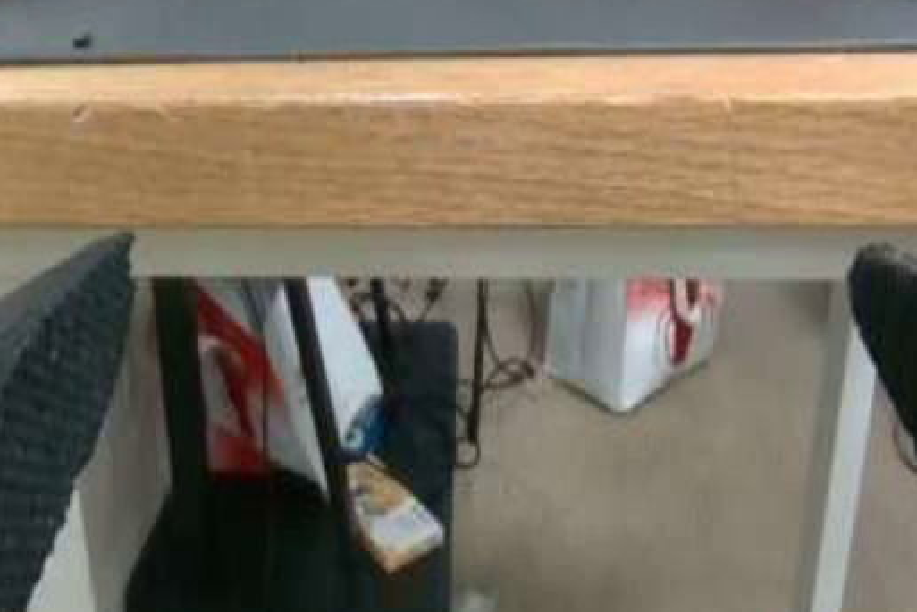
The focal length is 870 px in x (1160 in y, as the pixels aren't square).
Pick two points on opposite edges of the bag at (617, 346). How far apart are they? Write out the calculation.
Real size ≈ 34.3 cm
Opposite edges: (547, 346), (714, 346)
Size in the image = 714 - 547 = 167 px
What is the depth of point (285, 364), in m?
1.268
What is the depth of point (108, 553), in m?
1.132
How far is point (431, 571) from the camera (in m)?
1.190
